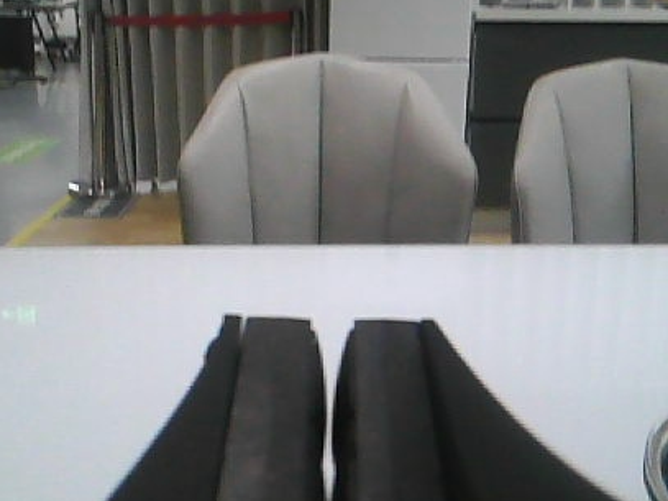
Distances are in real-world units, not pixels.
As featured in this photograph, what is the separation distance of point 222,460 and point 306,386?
0.053 feet

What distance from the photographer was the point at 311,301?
0.75m

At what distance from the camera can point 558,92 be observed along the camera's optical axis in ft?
4.35

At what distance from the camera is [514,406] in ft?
1.89

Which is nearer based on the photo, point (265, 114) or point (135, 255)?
point (135, 255)

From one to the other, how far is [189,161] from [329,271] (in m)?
0.49

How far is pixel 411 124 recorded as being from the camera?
51.42 inches

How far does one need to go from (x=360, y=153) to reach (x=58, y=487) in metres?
0.93

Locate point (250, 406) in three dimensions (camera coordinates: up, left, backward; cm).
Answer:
(-1.7, 0.9, -9.3)

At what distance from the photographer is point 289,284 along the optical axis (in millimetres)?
791

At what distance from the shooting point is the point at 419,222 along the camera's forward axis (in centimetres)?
130.2

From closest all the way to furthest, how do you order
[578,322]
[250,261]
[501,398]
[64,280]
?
[501,398], [578,322], [64,280], [250,261]

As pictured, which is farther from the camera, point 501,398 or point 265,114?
point 265,114

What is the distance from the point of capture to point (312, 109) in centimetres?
135.4

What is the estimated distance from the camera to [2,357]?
2.039ft

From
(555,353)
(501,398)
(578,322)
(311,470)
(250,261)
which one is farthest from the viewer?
(250,261)

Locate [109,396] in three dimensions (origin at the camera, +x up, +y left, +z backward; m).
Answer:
(-0.102, 0.159, -0.580)

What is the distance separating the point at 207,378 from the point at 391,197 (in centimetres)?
124.1

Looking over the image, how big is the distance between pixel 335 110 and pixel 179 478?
4.271ft

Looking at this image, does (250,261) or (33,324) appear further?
(250,261)

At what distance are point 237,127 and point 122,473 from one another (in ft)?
2.83

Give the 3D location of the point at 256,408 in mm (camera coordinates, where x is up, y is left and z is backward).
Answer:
(-18, 9, -92)

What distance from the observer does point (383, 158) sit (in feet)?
4.36
